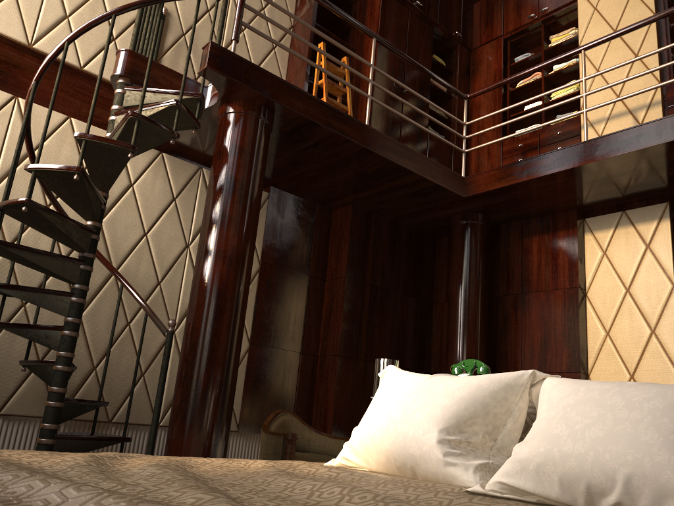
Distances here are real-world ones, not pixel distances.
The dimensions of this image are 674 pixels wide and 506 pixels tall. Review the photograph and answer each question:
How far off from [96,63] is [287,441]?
2.64 meters

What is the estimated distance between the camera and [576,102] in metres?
5.05

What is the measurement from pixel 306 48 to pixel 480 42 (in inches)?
80.4

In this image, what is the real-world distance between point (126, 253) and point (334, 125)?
60.2 inches

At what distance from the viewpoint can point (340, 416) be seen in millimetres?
4308

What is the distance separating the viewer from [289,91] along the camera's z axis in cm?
340

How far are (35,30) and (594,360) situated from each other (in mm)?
4222

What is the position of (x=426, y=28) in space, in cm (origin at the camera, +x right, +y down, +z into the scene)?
(84, -209, 545)

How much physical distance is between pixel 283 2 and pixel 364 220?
6.42 feet

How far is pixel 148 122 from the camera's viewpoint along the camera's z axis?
112 inches

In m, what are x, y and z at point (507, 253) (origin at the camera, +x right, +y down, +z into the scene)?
(1.39, 0.00, 4.74)

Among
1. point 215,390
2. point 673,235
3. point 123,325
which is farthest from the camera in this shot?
point 673,235

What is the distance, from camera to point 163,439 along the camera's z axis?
12.1 ft

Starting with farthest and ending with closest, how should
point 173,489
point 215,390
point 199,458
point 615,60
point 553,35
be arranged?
1. point 553,35
2. point 615,60
3. point 215,390
4. point 199,458
5. point 173,489

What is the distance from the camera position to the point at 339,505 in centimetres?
86

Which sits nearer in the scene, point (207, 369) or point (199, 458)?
point (199, 458)

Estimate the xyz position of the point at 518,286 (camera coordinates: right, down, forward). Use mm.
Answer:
(1425, 266, 4585)

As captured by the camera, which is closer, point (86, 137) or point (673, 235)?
point (86, 137)

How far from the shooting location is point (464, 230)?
183 inches

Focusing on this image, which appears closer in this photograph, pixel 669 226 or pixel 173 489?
pixel 173 489

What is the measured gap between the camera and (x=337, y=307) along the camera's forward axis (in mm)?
4539

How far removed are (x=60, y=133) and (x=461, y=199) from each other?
2775 millimetres

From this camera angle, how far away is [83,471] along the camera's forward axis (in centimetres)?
96
